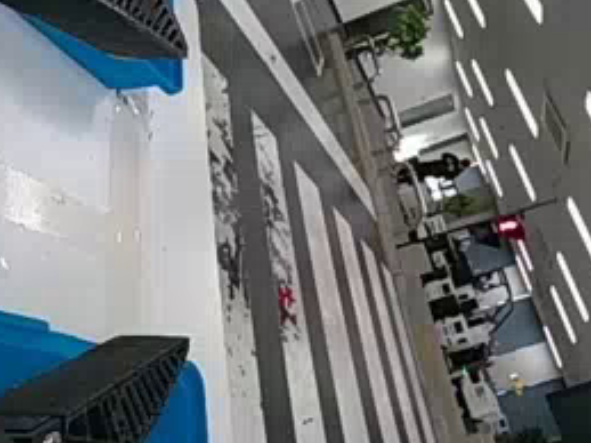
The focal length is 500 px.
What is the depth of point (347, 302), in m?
4.248
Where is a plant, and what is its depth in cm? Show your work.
Position in the image: (409, 30)
Edge pixels: (402, 55), (417, 7)
Span in the image = sqrt((417 - 402)**2 + (55 - 7)**2) = 50 px
Actual span ~ 84.3 cm
Depth = focal length * actual span / span in the image = 500 * 84.3 / 50 = 843.0 cm
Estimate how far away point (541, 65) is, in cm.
588.4
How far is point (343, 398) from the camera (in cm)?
330.4
